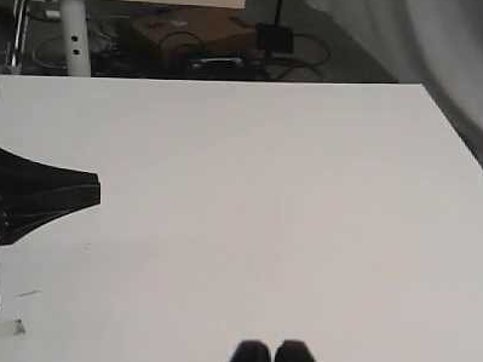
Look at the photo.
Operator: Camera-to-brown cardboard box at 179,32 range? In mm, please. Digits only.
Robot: 2274
